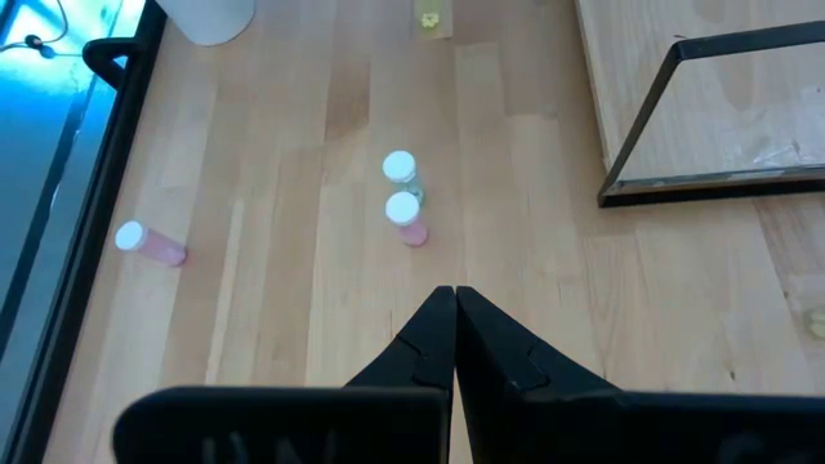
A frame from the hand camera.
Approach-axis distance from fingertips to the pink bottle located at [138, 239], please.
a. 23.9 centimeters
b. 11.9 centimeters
a
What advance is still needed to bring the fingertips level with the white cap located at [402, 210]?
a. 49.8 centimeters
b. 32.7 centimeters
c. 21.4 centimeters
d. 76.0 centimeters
c
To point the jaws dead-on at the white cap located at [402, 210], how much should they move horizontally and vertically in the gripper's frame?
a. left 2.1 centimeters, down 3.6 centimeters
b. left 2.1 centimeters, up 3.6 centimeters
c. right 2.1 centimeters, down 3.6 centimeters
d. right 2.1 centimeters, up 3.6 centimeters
a
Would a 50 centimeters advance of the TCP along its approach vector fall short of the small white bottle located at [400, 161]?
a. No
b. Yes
a
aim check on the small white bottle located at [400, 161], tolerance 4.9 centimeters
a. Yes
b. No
a
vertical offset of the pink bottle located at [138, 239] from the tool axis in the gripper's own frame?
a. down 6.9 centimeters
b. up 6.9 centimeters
a
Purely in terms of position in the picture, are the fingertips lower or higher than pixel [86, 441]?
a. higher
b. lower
a
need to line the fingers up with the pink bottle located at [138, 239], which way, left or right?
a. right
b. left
b
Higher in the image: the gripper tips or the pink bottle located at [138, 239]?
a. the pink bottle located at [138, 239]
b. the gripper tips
a
